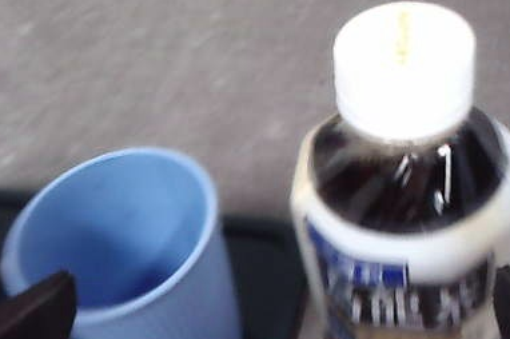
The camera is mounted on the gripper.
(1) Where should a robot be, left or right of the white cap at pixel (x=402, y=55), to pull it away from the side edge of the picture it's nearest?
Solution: Left.
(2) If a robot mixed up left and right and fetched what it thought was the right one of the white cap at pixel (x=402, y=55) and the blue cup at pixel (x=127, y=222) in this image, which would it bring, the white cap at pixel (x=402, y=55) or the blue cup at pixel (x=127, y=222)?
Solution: The blue cup.
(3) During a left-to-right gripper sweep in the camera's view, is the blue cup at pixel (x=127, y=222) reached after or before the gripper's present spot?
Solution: Before.
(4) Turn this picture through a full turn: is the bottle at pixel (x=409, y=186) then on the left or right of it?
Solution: Right.
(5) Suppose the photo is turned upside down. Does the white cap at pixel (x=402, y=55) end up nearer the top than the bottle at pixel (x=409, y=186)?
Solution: No.
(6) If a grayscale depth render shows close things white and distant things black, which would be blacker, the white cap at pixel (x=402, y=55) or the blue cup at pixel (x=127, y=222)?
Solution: The blue cup.
